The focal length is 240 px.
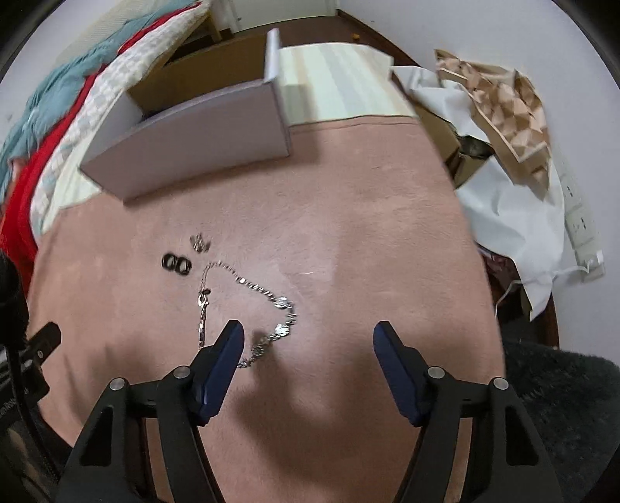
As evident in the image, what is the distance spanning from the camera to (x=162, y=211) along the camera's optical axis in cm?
17.2

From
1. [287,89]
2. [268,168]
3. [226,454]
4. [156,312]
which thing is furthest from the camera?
[287,89]

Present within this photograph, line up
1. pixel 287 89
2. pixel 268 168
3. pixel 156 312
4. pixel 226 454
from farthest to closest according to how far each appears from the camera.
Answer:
pixel 287 89, pixel 268 168, pixel 156 312, pixel 226 454

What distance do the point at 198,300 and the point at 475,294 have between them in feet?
0.603

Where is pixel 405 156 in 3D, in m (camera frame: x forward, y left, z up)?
(0.163, -0.076, 0.083)

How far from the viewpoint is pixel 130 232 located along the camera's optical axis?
0.562 feet

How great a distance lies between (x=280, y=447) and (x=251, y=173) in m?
0.193

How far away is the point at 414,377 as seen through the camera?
6.7 cm

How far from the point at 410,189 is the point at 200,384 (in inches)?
6.61

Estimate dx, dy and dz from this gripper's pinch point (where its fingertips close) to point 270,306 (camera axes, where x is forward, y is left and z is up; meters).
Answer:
(0.011, 0.024, 0.010)

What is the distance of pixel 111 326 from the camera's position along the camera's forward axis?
0.147 meters

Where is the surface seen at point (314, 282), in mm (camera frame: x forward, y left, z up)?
(142, -4, -11)

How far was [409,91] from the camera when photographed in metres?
0.534

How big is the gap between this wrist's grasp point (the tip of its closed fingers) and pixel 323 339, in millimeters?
11

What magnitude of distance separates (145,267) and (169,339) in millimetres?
63

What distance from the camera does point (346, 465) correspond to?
107mm

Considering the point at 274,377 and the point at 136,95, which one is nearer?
the point at 274,377

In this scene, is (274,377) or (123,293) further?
(123,293)

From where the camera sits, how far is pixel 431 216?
0.482ft

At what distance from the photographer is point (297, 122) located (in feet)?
0.602

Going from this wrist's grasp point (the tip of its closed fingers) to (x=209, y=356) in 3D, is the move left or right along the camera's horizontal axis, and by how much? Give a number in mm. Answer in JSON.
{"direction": "left", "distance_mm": 38}

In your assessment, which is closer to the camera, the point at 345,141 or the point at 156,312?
the point at 156,312

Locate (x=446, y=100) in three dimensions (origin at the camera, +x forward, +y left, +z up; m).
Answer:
(0.452, -0.376, 0.442)

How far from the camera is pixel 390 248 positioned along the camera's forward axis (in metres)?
0.143

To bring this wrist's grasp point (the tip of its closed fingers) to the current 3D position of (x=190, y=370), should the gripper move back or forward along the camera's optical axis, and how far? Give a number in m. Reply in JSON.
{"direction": "back", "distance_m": 0.060}

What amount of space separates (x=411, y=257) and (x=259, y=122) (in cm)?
13.2
